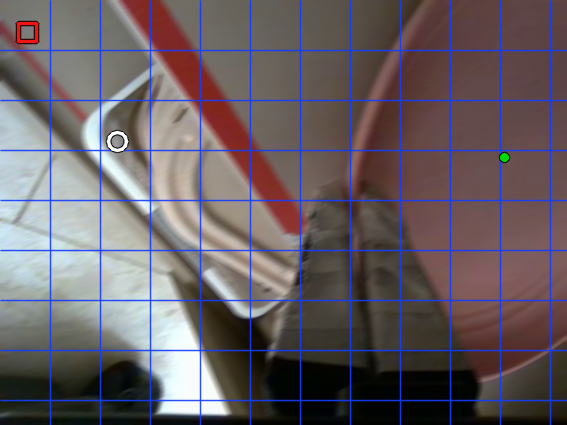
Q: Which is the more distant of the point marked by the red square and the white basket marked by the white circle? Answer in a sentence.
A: I think the point marked by the red square.
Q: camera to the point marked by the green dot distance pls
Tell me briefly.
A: 0.167 m.
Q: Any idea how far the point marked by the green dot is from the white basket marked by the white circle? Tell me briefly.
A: Best guess: 0.280 m.
